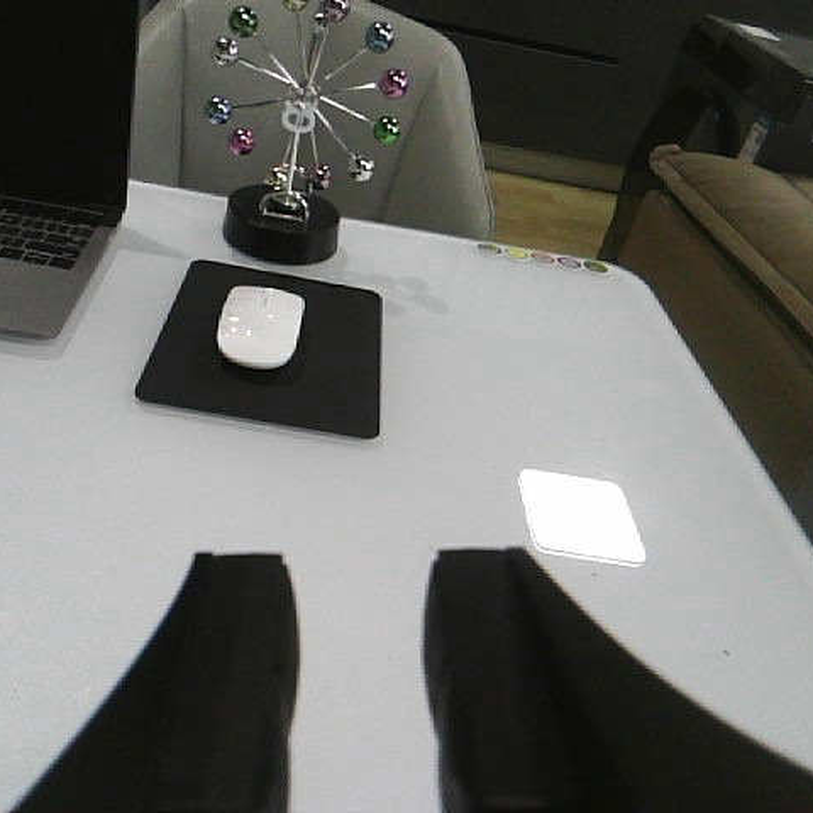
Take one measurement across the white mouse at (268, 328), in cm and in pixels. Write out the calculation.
Actual size ≈ 5.7 cm
Endpoints: (221, 319), (299, 335)
Size in the image = √((299 − 221)² + (335 − 319)²) = 80 px
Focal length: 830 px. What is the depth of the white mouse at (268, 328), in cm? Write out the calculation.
Depth = focal length × actual size ÷ size in the image = 830 × 5.7 ÷ 80 = 59.1 cm
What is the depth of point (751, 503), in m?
0.576
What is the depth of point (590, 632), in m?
0.090
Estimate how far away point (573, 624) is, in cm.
9.2
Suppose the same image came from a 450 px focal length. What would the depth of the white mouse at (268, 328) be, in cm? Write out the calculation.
Depth = focal length × actual size ÷ size in the image = 450 × 5.7 ÷ 80 = 32.1 cm
